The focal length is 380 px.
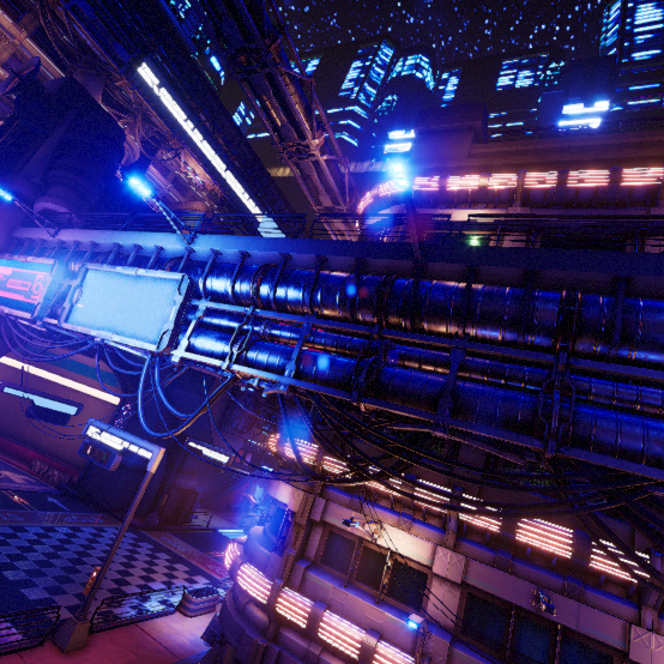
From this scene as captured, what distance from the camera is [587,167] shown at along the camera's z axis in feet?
59.0

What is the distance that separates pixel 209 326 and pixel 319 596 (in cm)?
1083

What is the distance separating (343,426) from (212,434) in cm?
2654

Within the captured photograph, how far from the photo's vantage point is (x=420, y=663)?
1061 cm

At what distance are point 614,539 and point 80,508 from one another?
116ft

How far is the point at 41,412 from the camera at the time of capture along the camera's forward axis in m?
25.1

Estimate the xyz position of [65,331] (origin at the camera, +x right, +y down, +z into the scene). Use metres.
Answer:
(-13.48, -0.08, 19.70)

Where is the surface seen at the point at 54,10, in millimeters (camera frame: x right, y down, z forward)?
(-26941, -31361, 36881)

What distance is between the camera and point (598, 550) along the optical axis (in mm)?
10450

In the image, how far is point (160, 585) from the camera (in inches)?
886

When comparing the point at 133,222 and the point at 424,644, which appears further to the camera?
the point at 133,222

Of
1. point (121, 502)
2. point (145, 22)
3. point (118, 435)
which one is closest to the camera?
point (118, 435)

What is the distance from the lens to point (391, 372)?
11.4 metres

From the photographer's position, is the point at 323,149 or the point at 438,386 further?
the point at 323,149

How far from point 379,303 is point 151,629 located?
700 inches

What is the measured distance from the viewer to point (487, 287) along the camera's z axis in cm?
1071

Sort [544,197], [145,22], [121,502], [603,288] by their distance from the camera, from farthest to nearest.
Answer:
[145,22], [121,502], [544,197], [603,288]

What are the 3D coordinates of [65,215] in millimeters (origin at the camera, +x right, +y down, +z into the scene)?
(-16133, -7134, 23350)

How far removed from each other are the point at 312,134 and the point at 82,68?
35224 mm

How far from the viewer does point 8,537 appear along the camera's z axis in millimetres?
21831

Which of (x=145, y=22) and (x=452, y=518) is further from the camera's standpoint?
(x=145, y=22)

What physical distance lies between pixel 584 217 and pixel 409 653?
44.1 ft

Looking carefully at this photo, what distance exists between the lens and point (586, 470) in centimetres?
878
